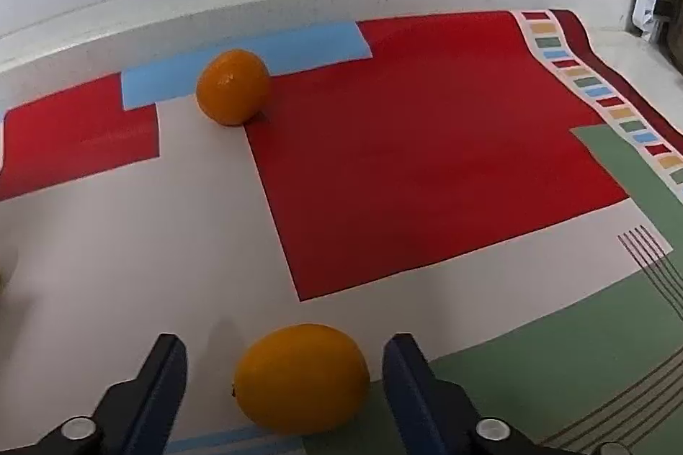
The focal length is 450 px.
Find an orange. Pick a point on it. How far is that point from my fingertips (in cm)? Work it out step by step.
Where the fingertips would meet: at (288, 345), depth: about 12.9 cm
Orange: at (232, 90), depth: about 21.6 cm
Forward = object depth - fingertip depth = 21.6 - 12.9 = 8.7 cm
Right of the fingertips: about -2.7 cm
Down from the fingertips: about -10.4 cm
Total distance = sqrt(forward^2 + right^2 + down^2) = sqrt(8.7^2 + (-2.7)^2 + (-10.4)^2) = 13.8 cm
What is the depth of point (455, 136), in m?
0.215
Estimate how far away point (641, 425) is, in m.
0.106
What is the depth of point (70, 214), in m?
0.202
